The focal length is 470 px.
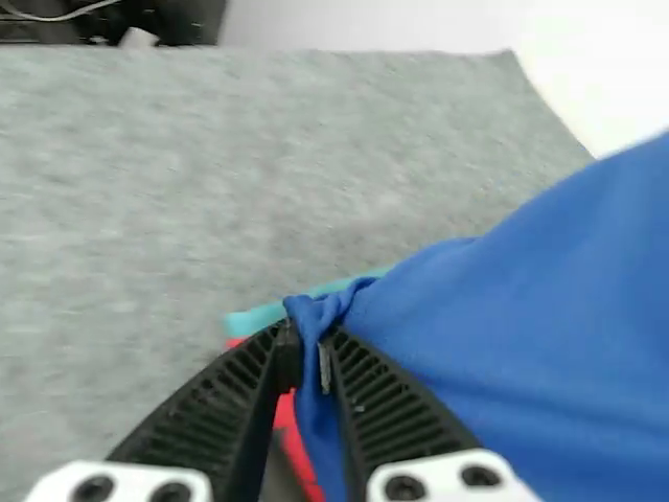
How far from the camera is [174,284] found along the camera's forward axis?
229 mm

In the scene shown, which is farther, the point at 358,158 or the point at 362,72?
the point at 362,72

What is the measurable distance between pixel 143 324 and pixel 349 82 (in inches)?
9.85

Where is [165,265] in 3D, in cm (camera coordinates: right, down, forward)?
(-7.7, 0.9, 23.3)

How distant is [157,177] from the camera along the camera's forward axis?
258 millimetres

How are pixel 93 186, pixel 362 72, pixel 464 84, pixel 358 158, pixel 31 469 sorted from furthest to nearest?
1. pixel 464 84
2. pixel 362 72
3. pixel 358 158
4. pixel 93 186
5. pixel 31 469

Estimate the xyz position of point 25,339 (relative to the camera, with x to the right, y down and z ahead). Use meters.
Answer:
(-0.120, 0.038, 0.192)

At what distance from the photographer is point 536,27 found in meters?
0.486

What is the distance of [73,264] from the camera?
0.710 ft

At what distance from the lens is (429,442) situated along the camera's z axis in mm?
84

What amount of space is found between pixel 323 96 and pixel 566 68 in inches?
10.87

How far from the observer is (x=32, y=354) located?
0.625ft

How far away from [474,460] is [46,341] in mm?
182

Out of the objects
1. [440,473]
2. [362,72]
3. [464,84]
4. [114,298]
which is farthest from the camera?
[464,84]

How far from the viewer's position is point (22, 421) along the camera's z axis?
17.7cm

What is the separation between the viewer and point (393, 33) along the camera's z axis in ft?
2.095

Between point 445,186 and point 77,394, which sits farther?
point 445,186

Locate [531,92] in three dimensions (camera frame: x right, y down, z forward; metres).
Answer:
(0.209, -0.154, 0.481)

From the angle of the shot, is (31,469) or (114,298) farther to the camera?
(114,298)

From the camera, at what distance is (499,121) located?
427 mm

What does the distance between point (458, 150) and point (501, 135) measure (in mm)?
63

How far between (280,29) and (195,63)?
0.577 metres

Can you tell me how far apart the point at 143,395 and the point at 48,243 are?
8.3 cm
